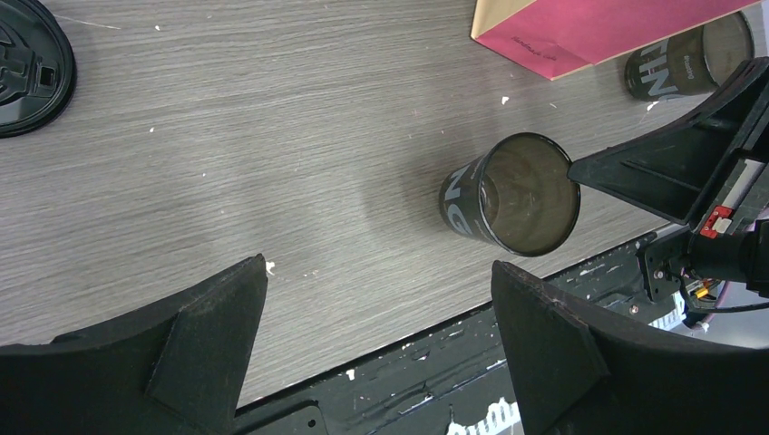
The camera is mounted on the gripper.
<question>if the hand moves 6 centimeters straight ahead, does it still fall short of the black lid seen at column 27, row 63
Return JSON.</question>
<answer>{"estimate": true}</answer>
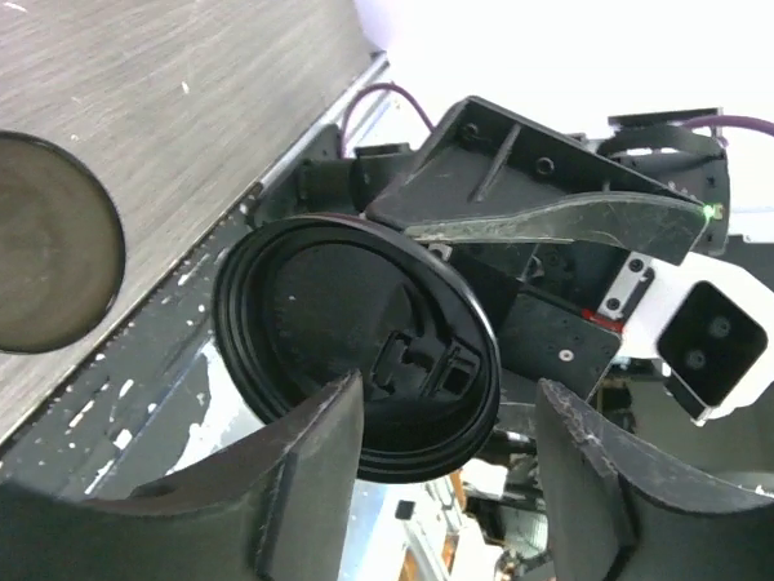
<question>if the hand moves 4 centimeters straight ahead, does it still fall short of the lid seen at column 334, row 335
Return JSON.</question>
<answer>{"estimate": false}</answer>
